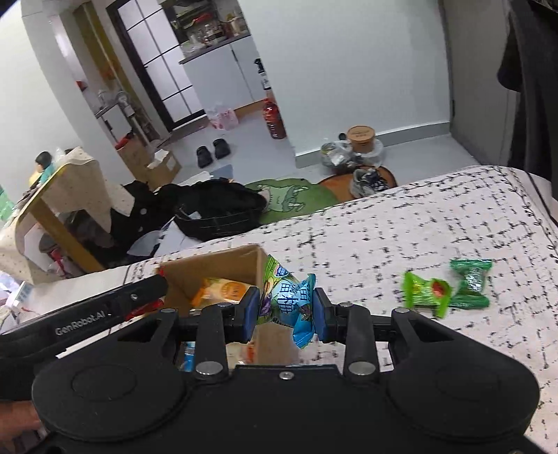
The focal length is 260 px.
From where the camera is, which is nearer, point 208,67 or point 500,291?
point 500,291

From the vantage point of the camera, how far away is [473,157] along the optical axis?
40.78 inches

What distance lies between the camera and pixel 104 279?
0.50 meters

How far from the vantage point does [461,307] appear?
235 millimetres

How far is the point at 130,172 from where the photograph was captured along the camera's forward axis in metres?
1.55

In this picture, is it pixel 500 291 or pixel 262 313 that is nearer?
pixel 262 313

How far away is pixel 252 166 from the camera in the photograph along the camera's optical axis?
5.123 ft

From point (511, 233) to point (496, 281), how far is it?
3.44 inches

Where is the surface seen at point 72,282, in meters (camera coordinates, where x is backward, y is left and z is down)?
(-0.550, 0.617, 0.149)

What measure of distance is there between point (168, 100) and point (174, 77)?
0.30 metres

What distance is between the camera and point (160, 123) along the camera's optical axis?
2693 millimetres

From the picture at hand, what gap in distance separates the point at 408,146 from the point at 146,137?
2785 millimetres

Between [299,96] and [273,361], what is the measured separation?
3.967ft

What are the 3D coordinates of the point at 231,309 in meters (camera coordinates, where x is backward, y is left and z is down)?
(-0.096, 0.021, 0.030)

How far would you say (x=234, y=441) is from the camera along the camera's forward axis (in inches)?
1.37

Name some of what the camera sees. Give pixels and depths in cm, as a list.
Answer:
- blue-green packet (290, 301): 12.9 cm

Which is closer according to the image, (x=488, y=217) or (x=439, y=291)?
(x=439, y=291)

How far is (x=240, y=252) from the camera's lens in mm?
298
